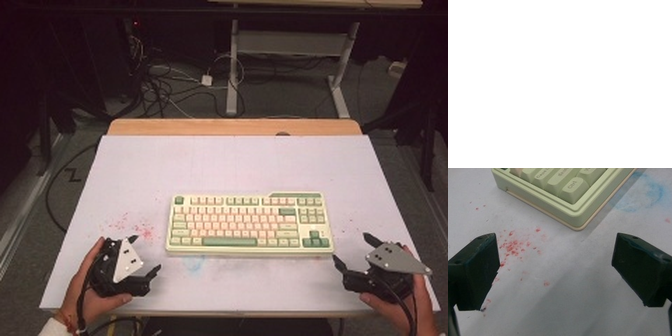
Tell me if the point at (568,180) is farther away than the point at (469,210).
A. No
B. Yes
A. No

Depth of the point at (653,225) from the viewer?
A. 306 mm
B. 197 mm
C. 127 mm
C. 127 mm

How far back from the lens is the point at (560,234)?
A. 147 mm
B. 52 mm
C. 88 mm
A. 147 mm

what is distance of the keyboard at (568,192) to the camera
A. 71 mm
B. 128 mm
B. 128 mm

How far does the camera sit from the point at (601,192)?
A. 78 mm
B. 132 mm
B. 132 mm

